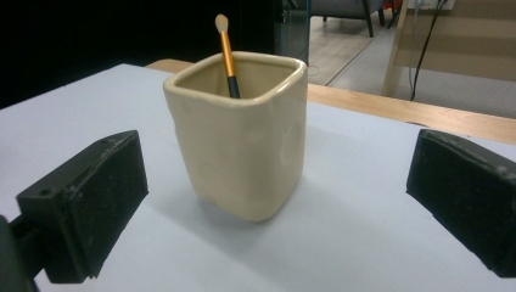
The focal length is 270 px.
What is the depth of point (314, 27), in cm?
346.7
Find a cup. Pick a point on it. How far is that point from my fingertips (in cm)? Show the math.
Where the fingertips would meet: pixel (278, 161), depth ≈ 11.2 cm
Cup: pixel (244, 140), depth ≈ 15.7 cm
Ahead = object depth − fingertip depth = 15.7 − 11.2 = 4.5 cm
Right of the fingertips ≈ -1.7 cm
Down from the fingertips ≈ -1.0 cm
Distance = √(ahead² + right² + down²) = √(4.5² + (-1.7)² + (-1.0)²) = 4.9 cm
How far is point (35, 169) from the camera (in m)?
0.288
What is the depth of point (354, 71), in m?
2.191
